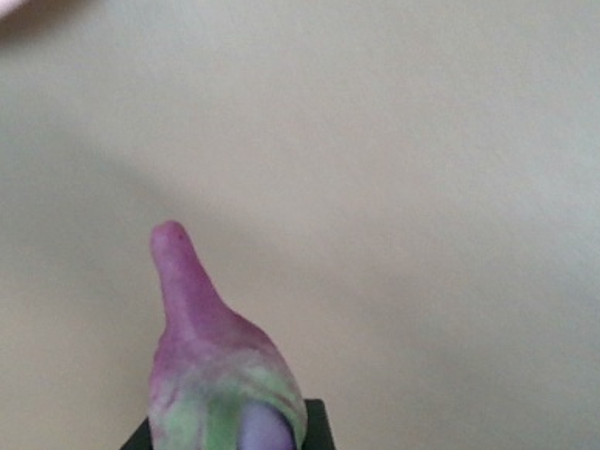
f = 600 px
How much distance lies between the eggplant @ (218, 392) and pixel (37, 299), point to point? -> approx. 0.198 metres
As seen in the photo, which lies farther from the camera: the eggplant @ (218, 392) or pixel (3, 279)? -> pixel (3, 279)
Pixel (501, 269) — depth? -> approx. 0.260 metres
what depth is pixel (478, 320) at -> approx. 0.265 metres
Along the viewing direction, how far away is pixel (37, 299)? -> approx. 0.284 metres
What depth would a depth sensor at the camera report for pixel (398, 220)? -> approx. 0.261 metres
